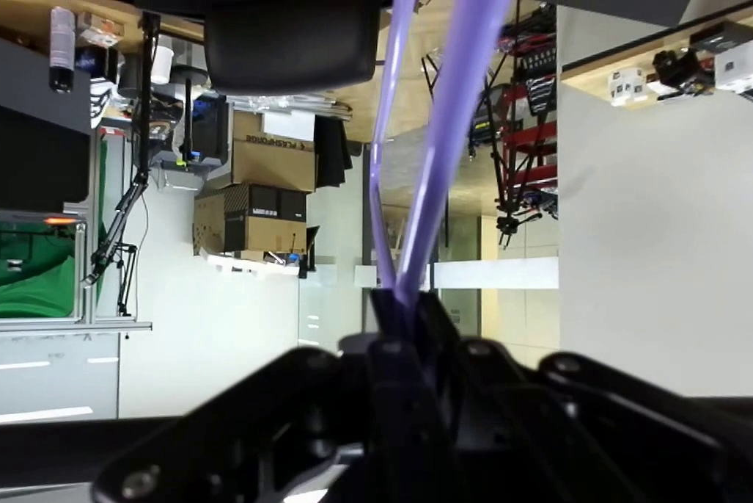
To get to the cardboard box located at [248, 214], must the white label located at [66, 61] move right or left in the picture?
right

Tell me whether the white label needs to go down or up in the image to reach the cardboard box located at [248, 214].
down

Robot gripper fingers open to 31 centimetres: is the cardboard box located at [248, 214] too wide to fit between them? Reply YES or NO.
YES

